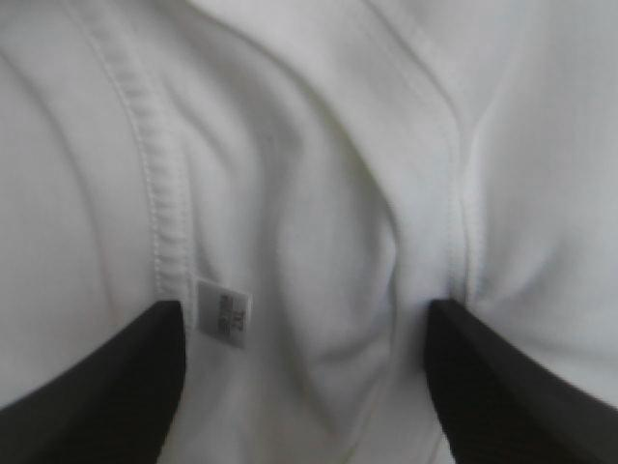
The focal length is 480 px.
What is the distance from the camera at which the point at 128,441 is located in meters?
0.087

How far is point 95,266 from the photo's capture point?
12.5cm

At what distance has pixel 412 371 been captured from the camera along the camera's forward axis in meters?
0.123

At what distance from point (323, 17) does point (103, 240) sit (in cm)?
7.6

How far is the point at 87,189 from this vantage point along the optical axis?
0.118m

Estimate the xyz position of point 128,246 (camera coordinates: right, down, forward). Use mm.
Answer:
(-45, 10, 122)

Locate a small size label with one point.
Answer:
(223, 320)

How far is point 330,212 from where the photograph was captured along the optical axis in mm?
114

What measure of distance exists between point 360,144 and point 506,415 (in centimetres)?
6.0

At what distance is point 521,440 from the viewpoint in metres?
0.073

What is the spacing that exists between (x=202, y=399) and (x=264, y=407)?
1.7 cm

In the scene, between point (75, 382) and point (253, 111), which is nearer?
point (75, 382)

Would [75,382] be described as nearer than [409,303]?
Yes

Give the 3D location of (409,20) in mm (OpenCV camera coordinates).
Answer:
(23, -41, 105)

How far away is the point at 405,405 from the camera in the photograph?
12.6 centimetres

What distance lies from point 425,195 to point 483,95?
26mm

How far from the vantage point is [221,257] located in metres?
0.121
